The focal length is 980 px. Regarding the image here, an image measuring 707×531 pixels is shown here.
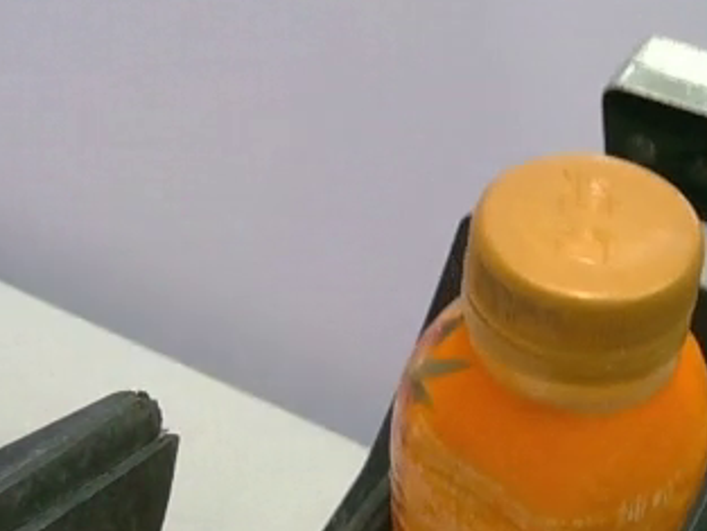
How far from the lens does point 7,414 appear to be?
0.74 meters

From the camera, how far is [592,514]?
0.17 metres

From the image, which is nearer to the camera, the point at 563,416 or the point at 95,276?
the point at 563,416

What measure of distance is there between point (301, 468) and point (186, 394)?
0.12 m

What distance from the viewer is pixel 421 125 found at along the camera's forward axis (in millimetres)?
811

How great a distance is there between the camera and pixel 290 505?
750mm

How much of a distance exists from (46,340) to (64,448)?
2.468 ft

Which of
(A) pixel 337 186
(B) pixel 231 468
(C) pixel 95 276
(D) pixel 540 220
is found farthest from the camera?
(C) pixel 95 276

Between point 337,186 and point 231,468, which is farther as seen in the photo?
point 337,186

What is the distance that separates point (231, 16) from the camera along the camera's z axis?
826mm

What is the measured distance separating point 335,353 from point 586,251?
74.7 cm

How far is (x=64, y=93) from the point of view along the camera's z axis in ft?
2.91

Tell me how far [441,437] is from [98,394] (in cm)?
66.4

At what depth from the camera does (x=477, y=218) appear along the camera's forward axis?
160 mm

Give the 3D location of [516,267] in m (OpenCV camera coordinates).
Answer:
(0.026, 0.000, 0.151)

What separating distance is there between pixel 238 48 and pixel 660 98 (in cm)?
62.9

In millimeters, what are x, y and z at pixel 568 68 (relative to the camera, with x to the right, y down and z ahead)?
(172, -156, 767)

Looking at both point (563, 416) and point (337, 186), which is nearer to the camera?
point (563, 416)

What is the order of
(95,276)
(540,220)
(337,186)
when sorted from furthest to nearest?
(95,276) → (337,186) → (540,220)

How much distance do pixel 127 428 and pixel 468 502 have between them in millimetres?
69

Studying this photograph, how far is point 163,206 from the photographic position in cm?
89.3

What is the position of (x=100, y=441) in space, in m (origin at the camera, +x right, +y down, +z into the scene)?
(-0.031, 0.022, 0.128)

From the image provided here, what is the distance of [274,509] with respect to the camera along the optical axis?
738 millimetres
